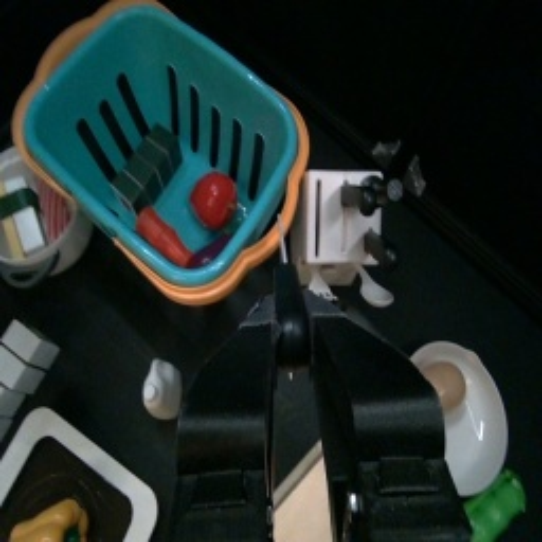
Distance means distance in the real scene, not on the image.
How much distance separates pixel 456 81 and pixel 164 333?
388mm

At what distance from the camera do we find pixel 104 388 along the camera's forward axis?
0.377m

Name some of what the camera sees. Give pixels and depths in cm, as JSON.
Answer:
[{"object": "white bowl", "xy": [481, 424], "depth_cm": 37.6}]

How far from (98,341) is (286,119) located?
28.9cm

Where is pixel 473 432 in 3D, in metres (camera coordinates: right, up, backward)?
(0.230, -0.137, -0.374)

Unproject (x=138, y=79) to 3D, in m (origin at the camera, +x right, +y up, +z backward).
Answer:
(-0.167, 0.182, -0.416)

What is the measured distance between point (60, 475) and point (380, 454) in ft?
1.201

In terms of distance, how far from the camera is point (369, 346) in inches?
3.68

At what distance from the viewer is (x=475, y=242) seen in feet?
1.414

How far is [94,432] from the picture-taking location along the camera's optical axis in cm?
36.3

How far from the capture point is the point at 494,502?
0.340 meters

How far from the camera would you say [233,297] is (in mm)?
409

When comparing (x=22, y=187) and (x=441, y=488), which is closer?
(x=441, y=488)

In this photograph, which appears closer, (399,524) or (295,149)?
(399,524)

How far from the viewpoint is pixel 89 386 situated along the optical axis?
0.378 m

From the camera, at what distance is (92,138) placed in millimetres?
394

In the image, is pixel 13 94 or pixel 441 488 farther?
pixel 13 94

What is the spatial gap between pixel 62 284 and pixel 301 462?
33.2 centimetres
